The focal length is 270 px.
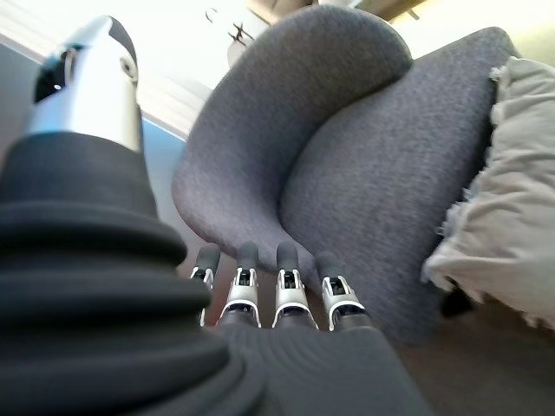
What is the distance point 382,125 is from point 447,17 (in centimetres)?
105.8

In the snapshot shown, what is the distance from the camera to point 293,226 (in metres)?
0.771

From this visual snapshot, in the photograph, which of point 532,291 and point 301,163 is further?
point 301,163

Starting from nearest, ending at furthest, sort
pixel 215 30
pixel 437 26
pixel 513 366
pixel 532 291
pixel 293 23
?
pixel 532 291, pixel 513 366, pixel 293 23, pixel 437 26, pixel 215 30

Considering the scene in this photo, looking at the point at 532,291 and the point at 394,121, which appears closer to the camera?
the point at 532,291

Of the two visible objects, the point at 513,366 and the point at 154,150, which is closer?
the point at 513,366

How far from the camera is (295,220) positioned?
2.545ft

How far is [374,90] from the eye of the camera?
0.743 m

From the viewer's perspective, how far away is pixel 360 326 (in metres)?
0.094

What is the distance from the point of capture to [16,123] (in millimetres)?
879

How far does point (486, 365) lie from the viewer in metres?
0.577

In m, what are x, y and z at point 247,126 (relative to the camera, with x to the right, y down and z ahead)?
(-0.030, -0.235, 0.974)

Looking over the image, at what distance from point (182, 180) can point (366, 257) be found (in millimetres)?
595

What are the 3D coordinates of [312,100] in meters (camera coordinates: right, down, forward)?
(0.188, -0.296, 0.888)

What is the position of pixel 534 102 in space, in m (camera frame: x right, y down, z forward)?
(0.433, -0.136, 0.418)

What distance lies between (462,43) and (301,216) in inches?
20.18

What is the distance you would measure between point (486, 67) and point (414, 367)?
2.325ft

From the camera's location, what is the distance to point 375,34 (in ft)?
2.105

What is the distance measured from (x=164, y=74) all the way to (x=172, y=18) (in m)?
0.324

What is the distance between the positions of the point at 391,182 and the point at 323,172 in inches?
9.79

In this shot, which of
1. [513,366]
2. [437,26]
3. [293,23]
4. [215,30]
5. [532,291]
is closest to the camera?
[532,291]

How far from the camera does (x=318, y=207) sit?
0.697 m

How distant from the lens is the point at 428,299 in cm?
45.6
